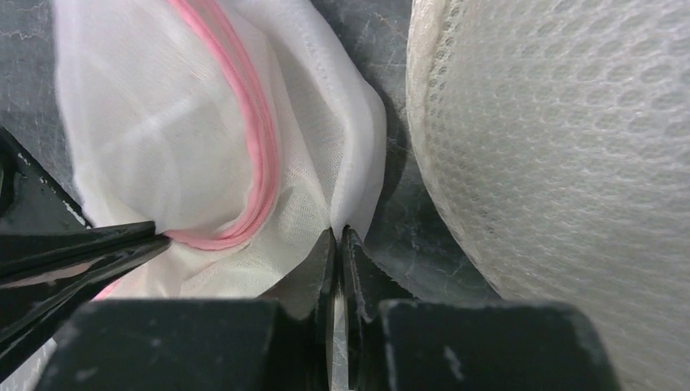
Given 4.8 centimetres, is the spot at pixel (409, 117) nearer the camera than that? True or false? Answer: false
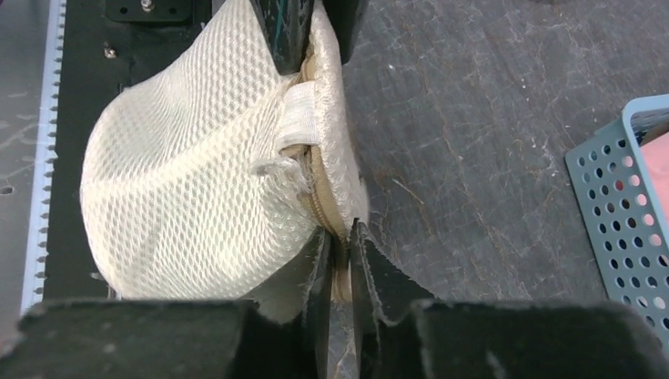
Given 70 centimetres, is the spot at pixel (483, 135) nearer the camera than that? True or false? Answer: true
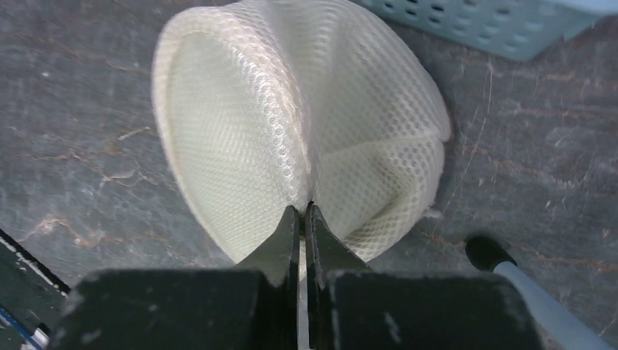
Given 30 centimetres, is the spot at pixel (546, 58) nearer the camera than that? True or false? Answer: true
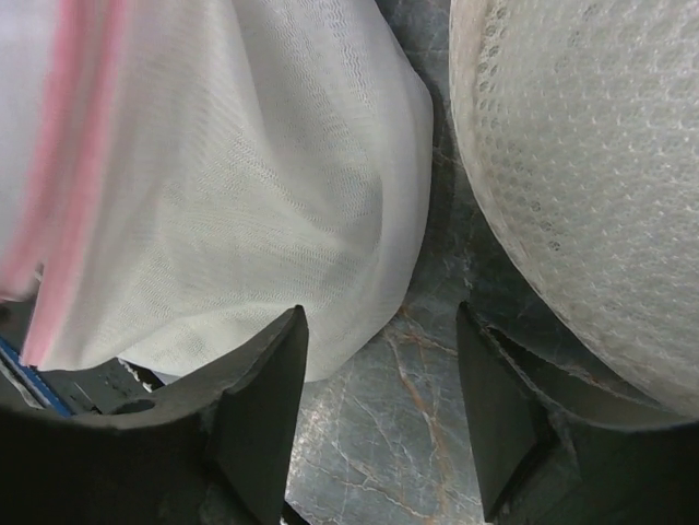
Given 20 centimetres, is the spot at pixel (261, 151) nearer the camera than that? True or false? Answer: true
